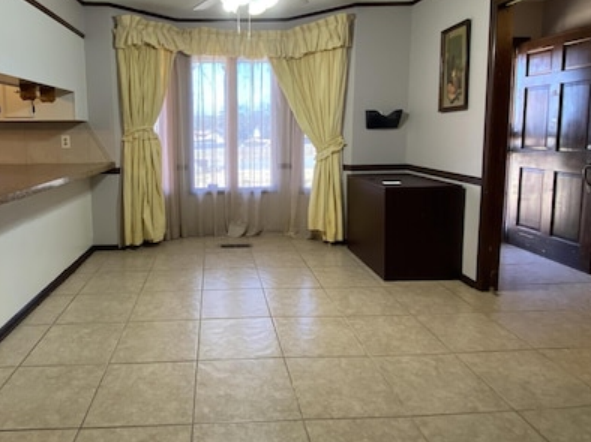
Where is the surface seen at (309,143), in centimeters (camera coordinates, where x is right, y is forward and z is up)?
(12, 436, 88)

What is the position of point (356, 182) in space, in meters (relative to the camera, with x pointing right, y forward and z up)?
(0.54, 3.94, 0.40)

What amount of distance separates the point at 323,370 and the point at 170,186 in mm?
2676

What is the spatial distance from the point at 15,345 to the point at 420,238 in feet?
9.64

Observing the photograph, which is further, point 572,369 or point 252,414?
point 572,369

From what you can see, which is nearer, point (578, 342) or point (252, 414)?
point (252, 414)

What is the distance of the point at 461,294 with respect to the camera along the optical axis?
10.8 ft

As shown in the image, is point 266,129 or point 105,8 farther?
point 266,129

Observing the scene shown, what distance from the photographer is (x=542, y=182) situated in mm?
4185

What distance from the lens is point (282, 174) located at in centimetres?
441

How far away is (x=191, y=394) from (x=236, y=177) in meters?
2.72

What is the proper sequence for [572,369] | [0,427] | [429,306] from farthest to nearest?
[429,306] → [572,369] → [0,427]

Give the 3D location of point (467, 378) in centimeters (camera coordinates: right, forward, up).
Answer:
(80, 224, -74)

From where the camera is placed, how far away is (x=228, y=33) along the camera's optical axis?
3853 mm

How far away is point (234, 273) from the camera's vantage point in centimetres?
341

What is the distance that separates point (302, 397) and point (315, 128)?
2.80 meters

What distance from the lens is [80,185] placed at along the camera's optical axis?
342 cm

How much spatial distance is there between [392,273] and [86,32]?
11.5 feet

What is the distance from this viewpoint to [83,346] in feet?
7.22

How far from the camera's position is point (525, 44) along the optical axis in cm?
409

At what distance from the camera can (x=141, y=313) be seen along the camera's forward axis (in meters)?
2.63

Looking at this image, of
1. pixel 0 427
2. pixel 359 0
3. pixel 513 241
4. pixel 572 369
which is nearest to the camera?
pixel 0 427

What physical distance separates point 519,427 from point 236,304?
1.63m
